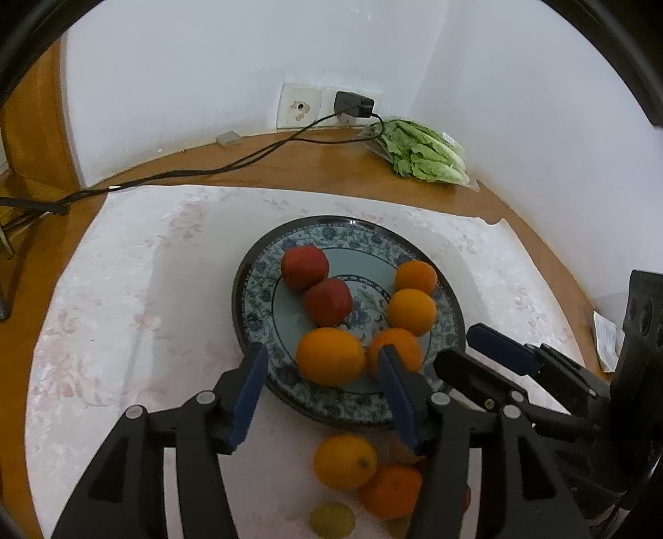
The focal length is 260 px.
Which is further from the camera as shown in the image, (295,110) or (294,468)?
(295,110)

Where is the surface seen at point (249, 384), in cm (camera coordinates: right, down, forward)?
(-2.7, 3.7, 8.7)

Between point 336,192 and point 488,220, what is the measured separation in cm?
29.0

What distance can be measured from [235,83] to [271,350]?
1.204 ft

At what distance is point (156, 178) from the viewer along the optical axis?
24.1cm

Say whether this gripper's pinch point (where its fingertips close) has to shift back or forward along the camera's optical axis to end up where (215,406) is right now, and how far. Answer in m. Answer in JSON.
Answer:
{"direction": "back", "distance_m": 0.060}

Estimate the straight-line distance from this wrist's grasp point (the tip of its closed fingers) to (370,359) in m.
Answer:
0.031

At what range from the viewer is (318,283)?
0.165 metres

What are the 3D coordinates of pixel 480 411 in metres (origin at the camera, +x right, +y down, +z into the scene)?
(0.056, 0.045, 0.069)

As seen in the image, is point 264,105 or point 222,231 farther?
point 264,105

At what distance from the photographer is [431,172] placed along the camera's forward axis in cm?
37.8

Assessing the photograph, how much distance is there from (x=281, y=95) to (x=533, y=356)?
462mm

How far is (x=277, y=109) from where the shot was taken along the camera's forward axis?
0.350m

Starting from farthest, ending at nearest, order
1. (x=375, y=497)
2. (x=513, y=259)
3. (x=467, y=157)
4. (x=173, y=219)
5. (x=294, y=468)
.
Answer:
(x=467, y=157) > (x=513, y=259) > (x=173, y=219) > (x=294, y=468) > (x=375, y=497)

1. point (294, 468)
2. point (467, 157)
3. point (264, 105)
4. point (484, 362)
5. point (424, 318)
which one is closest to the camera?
point (294, 468)

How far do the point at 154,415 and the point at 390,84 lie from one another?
2.174ft

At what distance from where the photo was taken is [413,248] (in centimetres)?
22.0

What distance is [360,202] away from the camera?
0.285 m

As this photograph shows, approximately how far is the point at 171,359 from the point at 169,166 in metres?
0.266

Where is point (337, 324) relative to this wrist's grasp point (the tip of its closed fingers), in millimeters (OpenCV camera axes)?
(10, -9, 26)

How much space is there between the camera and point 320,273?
16.5 cm

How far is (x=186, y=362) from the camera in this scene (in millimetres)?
134

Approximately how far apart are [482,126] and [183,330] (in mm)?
685

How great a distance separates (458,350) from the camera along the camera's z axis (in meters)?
0.111

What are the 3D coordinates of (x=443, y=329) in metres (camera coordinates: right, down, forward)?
(0.096, 0.036, 0.182)

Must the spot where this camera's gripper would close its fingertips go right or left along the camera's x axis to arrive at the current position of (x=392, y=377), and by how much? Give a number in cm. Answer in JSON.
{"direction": "right", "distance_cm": 2.8}

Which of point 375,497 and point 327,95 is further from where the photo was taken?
point 327,95
